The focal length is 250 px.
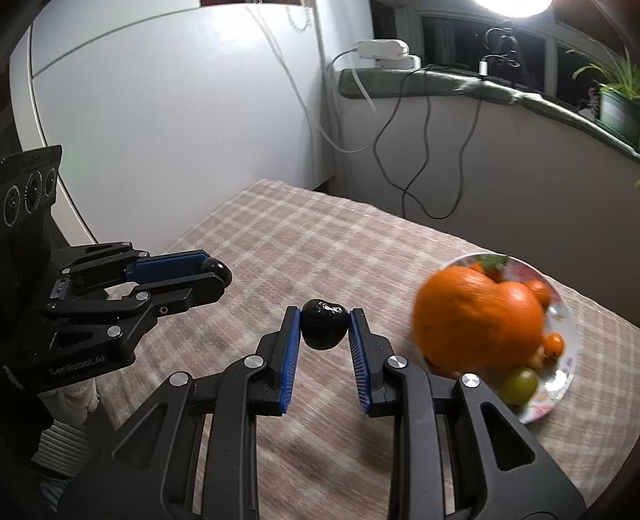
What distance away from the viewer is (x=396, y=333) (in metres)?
0.214

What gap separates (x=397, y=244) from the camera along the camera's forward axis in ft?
0.983

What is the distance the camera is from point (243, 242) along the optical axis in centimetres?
34.1

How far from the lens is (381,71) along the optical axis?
438 mm

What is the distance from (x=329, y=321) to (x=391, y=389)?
48mm

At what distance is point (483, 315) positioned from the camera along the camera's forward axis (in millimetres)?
113

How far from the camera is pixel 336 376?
19.2 centimetres

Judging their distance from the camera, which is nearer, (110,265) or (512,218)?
(110,265)

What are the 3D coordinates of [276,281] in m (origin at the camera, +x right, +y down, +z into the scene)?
(-0.052, 0.034, 0.282)

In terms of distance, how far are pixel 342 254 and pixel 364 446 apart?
0.212 m

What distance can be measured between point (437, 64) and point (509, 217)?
0.967 m

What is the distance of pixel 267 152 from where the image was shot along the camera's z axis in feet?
1.647

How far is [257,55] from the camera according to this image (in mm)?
369

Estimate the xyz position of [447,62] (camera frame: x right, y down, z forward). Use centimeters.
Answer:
(63.0, -94.3, 83.1)

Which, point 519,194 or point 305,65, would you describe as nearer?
point 519,194

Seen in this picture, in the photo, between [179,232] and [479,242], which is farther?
[479,242]

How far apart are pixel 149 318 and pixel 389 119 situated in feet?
1.867

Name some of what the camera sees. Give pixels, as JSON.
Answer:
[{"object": "white patterned plate", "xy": [561, 383]}]
